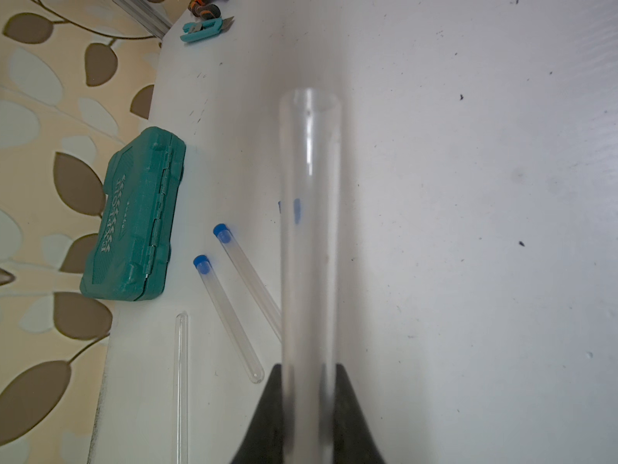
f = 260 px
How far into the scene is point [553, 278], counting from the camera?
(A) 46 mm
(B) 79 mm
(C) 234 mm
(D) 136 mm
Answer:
D
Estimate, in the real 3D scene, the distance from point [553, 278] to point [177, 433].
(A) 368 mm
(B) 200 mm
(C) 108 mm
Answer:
A
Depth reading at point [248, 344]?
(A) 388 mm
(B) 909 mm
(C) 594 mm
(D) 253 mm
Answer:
D
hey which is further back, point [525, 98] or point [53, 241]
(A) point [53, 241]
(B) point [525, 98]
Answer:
A
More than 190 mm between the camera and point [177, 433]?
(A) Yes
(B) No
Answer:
A
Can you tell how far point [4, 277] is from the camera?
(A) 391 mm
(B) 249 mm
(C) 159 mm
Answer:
A
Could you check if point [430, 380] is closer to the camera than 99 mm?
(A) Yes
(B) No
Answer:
B
